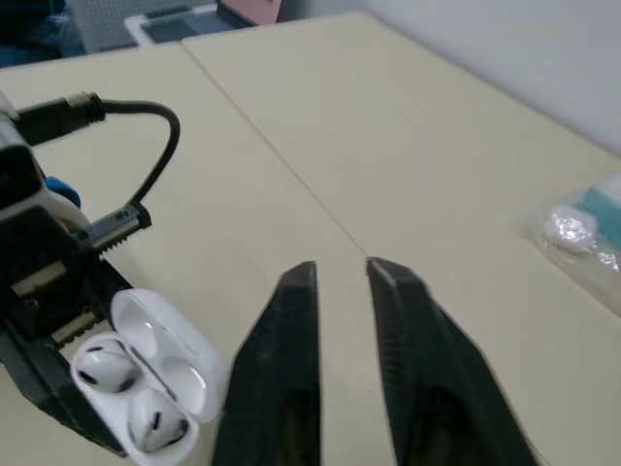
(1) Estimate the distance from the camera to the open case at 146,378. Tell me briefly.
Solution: Roughly 12.9 cm.
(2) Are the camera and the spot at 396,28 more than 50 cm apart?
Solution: Yes
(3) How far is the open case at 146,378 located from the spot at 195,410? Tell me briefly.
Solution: roughly 2.2 cm
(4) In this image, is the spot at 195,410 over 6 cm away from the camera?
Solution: Yes
